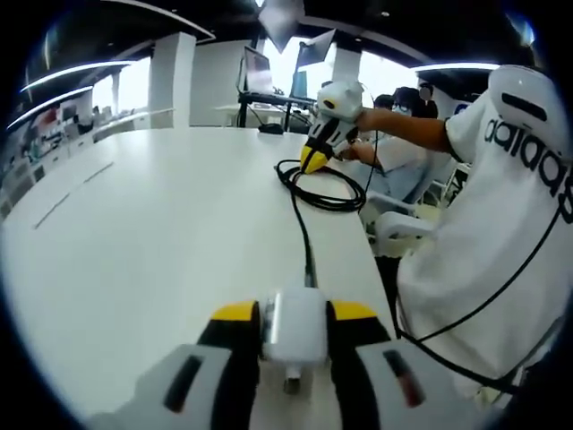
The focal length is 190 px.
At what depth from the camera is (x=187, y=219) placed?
19.7 cm

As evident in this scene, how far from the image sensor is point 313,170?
0.37 metres

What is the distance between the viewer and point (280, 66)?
336.5 cm

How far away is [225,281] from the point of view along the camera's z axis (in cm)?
14.2

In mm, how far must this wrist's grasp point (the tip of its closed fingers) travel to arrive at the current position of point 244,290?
38

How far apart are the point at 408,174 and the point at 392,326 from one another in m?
0.79

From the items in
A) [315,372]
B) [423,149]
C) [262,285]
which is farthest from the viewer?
[423,149]

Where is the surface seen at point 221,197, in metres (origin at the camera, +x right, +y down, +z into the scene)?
(-0.094, -0.022, 0.246)

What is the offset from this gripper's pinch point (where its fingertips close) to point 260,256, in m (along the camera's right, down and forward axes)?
(-0.026, -0.011, 0.047)

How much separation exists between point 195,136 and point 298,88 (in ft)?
3.94

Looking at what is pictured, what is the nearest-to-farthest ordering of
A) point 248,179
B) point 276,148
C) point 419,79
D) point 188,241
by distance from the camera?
point 188,241, point 248,179, point 276,148, point 419,79

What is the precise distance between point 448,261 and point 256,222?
0.27 m

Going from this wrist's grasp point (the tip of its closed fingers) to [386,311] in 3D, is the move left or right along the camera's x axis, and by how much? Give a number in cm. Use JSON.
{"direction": "right", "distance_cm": 8.5}

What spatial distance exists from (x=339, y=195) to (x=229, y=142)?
354 mm

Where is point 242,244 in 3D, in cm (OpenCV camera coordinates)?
(-4.8, 3.0, 18.1)

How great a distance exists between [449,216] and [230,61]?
538.3 centimetres

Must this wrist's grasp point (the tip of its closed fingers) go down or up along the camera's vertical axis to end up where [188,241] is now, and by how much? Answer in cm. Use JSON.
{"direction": "up", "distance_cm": 2.2}

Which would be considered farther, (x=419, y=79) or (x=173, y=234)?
(x=419, y=79)

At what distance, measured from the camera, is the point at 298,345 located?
7.2 centimetres

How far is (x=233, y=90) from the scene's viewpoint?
3.91 metres

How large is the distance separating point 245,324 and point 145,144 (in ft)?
2.13

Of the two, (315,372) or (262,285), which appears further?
(262,285)

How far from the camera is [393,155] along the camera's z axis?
2.308 feet

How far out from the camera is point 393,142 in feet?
2.27

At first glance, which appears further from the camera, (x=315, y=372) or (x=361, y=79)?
(x=361, y=79)

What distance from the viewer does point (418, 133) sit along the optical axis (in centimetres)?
34.0

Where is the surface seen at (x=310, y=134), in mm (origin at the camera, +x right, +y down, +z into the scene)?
(39, -155, 347)
